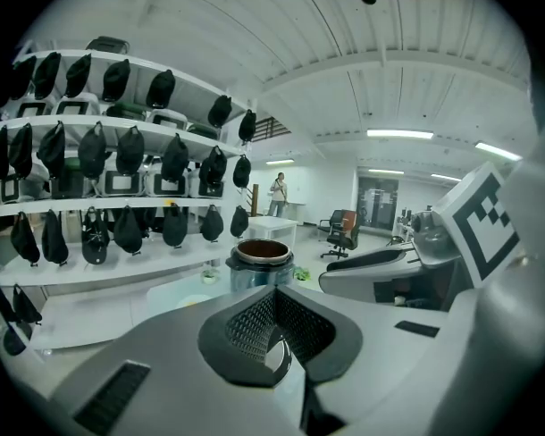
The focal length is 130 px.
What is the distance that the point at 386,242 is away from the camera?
362.4 centimetres

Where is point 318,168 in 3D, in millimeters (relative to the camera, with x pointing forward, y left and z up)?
(4227, -1532, 1659)

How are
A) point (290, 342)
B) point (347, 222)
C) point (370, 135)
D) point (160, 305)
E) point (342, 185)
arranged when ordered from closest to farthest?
point (290, 342) < point (160, 305) < point (370, 135) < point (347, 222) < point (342, 185)

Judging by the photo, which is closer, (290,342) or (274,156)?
(290,342)

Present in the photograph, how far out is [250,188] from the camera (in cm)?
525.3

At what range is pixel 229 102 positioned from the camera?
77.5cm

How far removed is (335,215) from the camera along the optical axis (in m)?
3.71

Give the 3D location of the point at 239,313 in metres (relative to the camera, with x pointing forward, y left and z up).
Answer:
(0.061, 0.017, -0.050)

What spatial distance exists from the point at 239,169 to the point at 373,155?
4.43 m

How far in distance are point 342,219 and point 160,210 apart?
3990mm

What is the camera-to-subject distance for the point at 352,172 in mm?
3706

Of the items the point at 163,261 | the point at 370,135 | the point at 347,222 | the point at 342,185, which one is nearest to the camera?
the point at 163,261

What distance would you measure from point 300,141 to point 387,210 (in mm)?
3966

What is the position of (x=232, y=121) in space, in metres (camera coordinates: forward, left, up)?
(1.212, 0.418, 1.019)

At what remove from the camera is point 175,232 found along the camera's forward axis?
0.68 meters

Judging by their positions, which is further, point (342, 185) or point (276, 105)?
point (342, 185)

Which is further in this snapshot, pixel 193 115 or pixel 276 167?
pixel 276 167

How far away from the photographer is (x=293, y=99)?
6.339ft

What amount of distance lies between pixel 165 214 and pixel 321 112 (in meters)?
3.11

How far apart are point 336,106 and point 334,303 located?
2991 mm

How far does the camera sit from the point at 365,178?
4.45m

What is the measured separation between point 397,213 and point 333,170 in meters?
2.89

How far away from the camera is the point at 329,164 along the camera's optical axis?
13.238 ft
